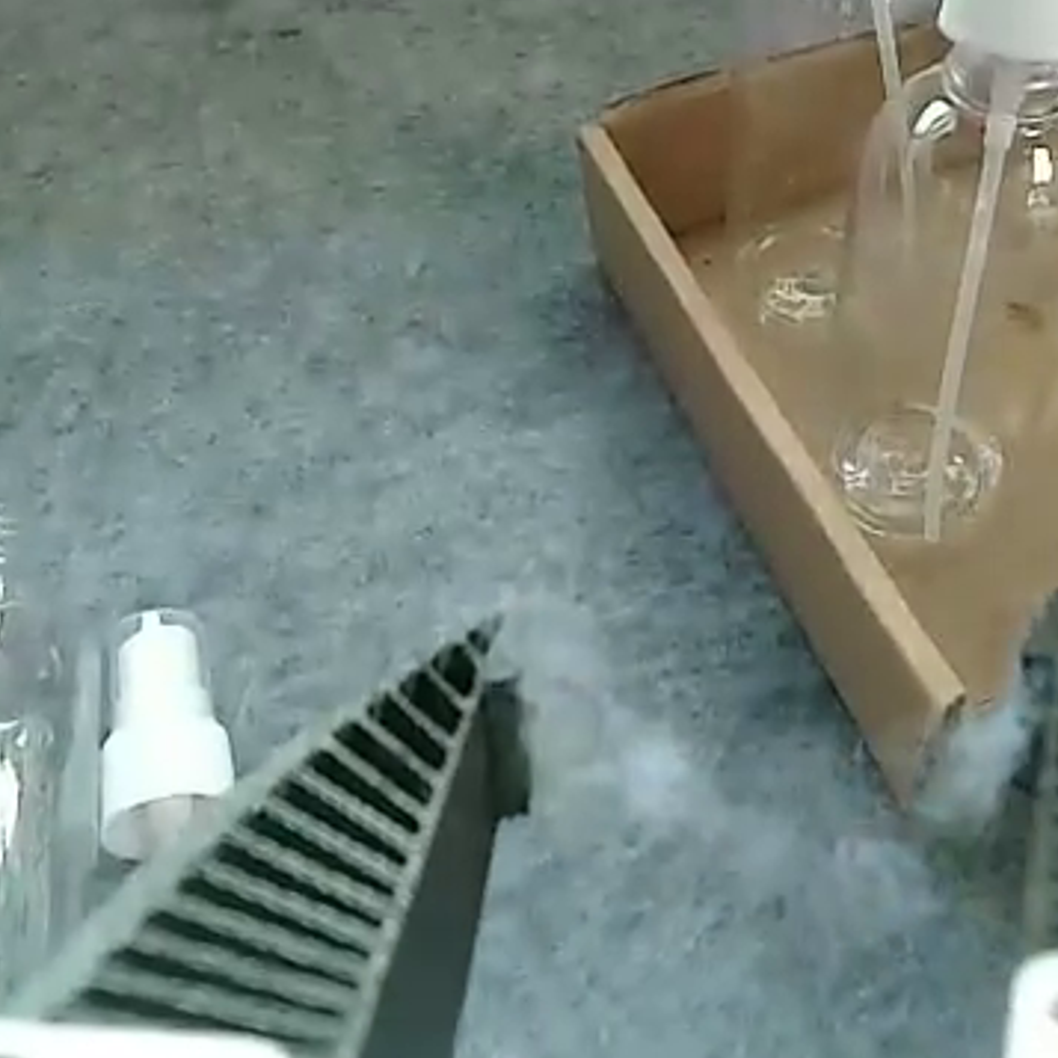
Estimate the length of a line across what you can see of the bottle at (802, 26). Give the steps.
Physical size ~ 3.2 cm
Endpoints: (738, 12), (900, 48)
Size in pixels = sqrt((900 - 738)**2 + (48 - 12)**2) = 166 px
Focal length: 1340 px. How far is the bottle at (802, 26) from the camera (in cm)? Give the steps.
Depth = focal length * physical size / size in pixels = 1340 * 3.2 / 166 = 25.8 cm
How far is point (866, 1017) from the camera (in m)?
0.214
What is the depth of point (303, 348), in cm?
30.7
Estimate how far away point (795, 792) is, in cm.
23.7
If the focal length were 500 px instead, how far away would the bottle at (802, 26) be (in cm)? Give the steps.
Depth = focal length * physical size / size in pixels = 500 * 3.2 / 166 = 9.6 cm
